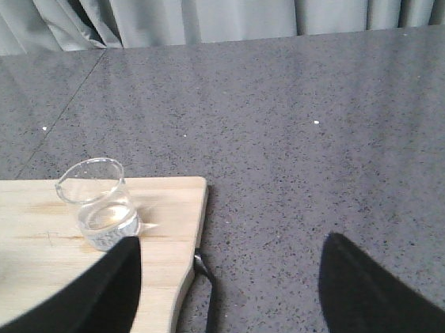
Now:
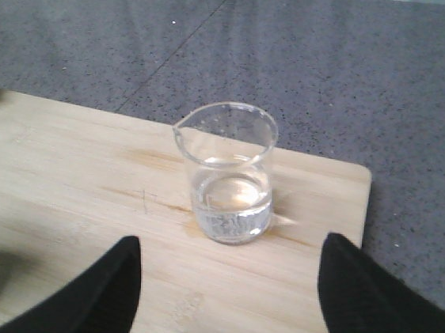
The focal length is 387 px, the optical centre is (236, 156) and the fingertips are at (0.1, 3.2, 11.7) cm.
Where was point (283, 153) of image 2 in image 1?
[146, 180]
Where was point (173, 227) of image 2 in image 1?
[73, 250]
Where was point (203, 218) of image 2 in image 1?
[91, 239]
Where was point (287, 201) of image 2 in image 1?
[151, 212]
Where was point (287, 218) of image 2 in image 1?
[151, 224]
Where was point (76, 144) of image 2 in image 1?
out of view
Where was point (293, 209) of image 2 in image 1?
[155, 216]
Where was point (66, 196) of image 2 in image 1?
out of view
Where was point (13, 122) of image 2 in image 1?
out of view
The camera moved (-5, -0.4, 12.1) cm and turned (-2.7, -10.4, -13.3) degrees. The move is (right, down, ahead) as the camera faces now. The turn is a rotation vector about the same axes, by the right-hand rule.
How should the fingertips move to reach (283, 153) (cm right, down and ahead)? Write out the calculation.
Same point in image 1: (146, 180)
Lens distortion: small
Corrected for the turn = (146, 180) rotated by (2.7, 10.4, 13.3) degrees = (216, 149)
Disparity in x = 216 - 283 = -67 px
Pixels from centre = 216 - 236 = -20 px
Depth = (focal length · move right - pixels from centre · move ahead) / disparity = (387 · (-5) - (-20) · 12.1) / (-67) = (-1935 - (-242)) / (-67) = -1693 / (-67) = 25.3 cm
Right of the camera = (x - centre x) · depth / focal length = (283 - 236) · 25.3 / 387 = 3.1 cm
Down from the camera = (y - centre y) · depth / focal length = (153 - 156) · 25.3 / 387 = -0.2 cm
Offset = (right, down, depth) - fingertips = (3.1, -0.2, 25.3) - (0.1, 3.2, 11.7) = (3.0, -3.4, 13.6) cm
Between the fingers? no
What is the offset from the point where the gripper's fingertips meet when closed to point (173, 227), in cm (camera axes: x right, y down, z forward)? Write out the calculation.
Same point in image 1: (73, 250)
Lens distortion: small, but there's too little parallax to triangulate reliably
Depth ≈ 21.6 cm
Right of the camera = (x - centre x) · depth / focal length = (173 - 236) · 21.6 / 387 = -3.5 cm
Down from the camera = (y - centre y) · depth / focal length = (227 - 156) · 21.6 / 387 = 4.0 cm
Offset = (right, down, depth) - fingertips = (-3.5, 4.0, 21.6) - (0.1, 3.2, 11.7) = (-3.6, 0.8, 9.9) cm
Between the fingers? no
